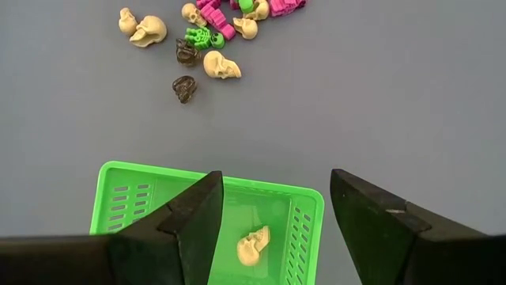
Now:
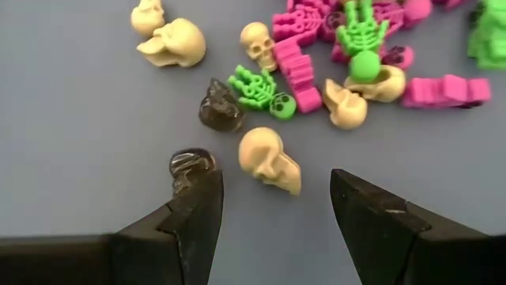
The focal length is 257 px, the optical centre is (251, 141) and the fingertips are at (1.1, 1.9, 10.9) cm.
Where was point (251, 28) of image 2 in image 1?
[185, 7]
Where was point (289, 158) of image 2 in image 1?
[228, 60]
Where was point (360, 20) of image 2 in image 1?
out of view
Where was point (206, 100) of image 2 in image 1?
[178, 49]
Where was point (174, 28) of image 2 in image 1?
[147, 21]
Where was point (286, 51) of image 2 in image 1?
[207, 11]
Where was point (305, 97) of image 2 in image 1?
[226, 30]
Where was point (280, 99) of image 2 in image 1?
[214, 35]
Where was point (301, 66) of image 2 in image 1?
[217, 15]
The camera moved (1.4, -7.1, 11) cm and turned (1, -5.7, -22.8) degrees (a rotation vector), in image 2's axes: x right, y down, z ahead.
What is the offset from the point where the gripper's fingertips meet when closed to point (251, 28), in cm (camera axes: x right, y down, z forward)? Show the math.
In image 1: (185, 7)
Lens distortion: small
Corrected for the turn = (185, 7) rotated by (-1, 5.7, 22.8) degrees = (266, 4)
Shift in y = 4 - 28 = -24 px
Pixels from centre = 4 - 141 = -137 px
Depth = (focal length · move down - pixels from centre · move ahead) / shift = (257 · (-7.1) - (-137) · 11) / (-24) = (-1824.7 - (-1507)) / (-24) = -317.7 / (-24) = 13.2 cm
Right of the camera = (x - centre x) · depth / focal length = (251 - 251) · 13.2 / 257 = 0.0 cm
Down from the camera = (y - centre y) · depth / focal length = (28 - 141) · 13.2 / 257 = -5.8 cm
Offset = (right, down, depth) - fingertips = (0.0, -5.8, 13.2) - (1.1, 1.9, 10.9) = (-1.1, -7.7, 2.3) cm
Between the fingers? no
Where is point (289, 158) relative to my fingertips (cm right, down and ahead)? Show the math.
In image 1: (228, 60)
Lens distortion: small
Corrected for the turn = (228, 60) rotated by (-1, 5.7, 22.8) degrees = (285, 67)
Shift in y = 67 - 158 = -91 px
Pixels from centre = 67 - 141 = -74 px
Depth = (focal length · move down - pixels from centre · move ahead) / shift = (257 · (-7.1) - (-74) · 11) / (-91) = (-1824.7 - (-814)) / (-91) = -1010.7 / (-91) = 11.1 cm
Right of the camera = (x - centre x) · depth / focal length = (289 - 251) · 11.1 / 257 = 1.6 cm
Down from the camera = (y - centre y) · depth / focal length = (158 - 141) · 11.1 / 257 = 0.7 cm
Offset = (right, down, depth) - fingertips = (1.6, 0.7, 11.1) - (1.1, 1.9, 10.9) = (0.5, -1.2, 0.2) cm
Between the fingers? maybe
